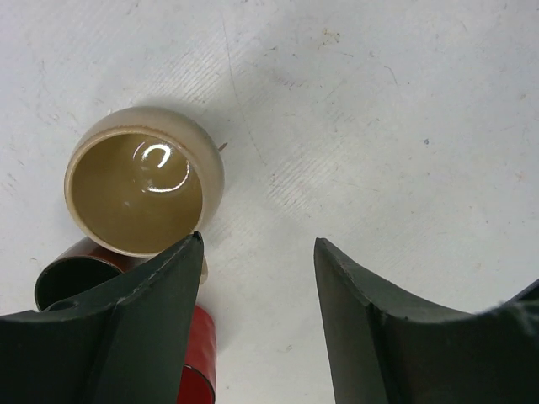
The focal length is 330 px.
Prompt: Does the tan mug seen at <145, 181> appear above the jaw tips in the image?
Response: Yes.

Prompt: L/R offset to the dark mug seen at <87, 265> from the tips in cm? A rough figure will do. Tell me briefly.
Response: Close to 12 cm left.

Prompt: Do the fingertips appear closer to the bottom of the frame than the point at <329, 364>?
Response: No.

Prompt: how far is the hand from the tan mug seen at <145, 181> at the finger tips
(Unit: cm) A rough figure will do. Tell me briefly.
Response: My estimate: 17 cm.

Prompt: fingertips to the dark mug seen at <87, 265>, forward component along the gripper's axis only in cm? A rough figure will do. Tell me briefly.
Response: Approximately 3 cm.

